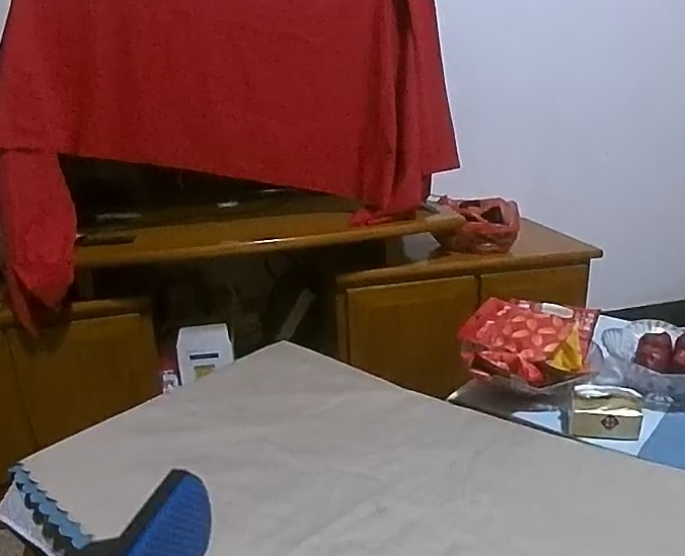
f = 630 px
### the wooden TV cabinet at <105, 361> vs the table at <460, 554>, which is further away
the wooden TV cabinet

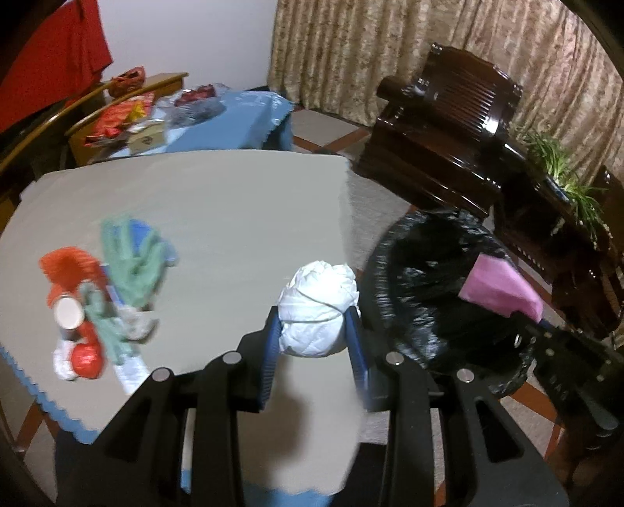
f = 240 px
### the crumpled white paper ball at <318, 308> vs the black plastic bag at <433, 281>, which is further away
the black plastic bag

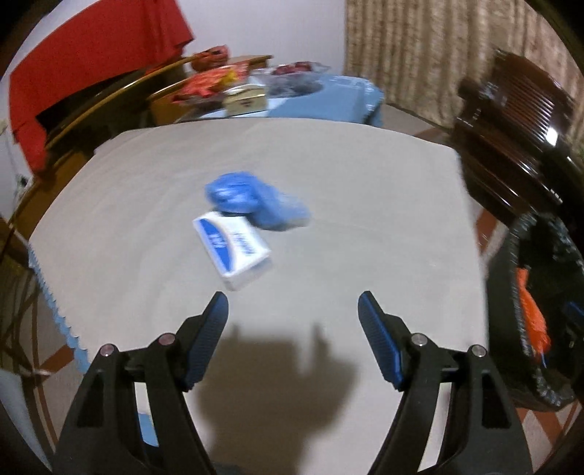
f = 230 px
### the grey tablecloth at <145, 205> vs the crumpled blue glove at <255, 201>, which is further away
the grey tablecloth

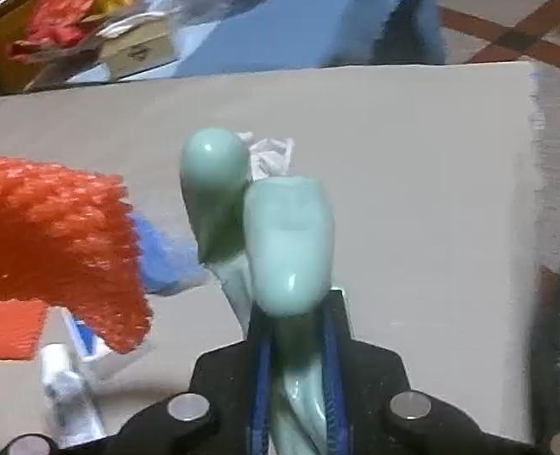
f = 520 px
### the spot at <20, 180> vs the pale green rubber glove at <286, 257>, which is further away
the spot at <20, 180>

